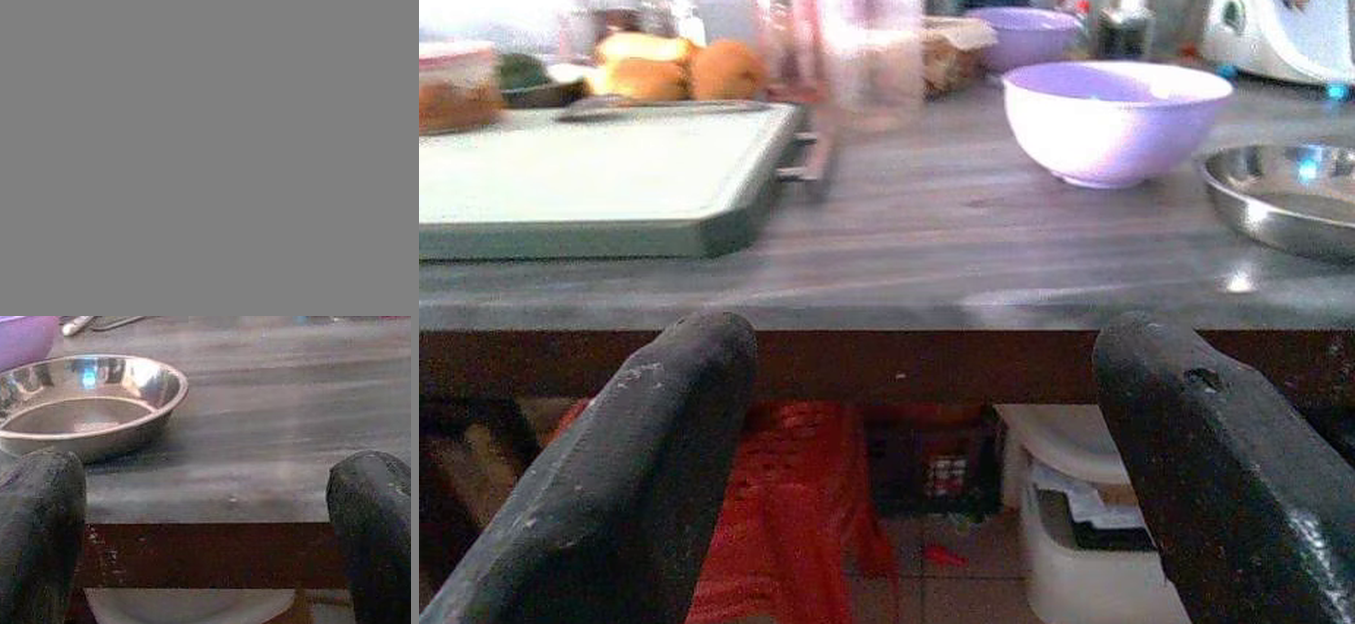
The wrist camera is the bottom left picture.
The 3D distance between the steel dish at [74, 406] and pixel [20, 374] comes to 44 mm.
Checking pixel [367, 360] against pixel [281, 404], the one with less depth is pixel [281, 404].
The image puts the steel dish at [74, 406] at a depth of 353 mm.
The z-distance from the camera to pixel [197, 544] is 293 mm.
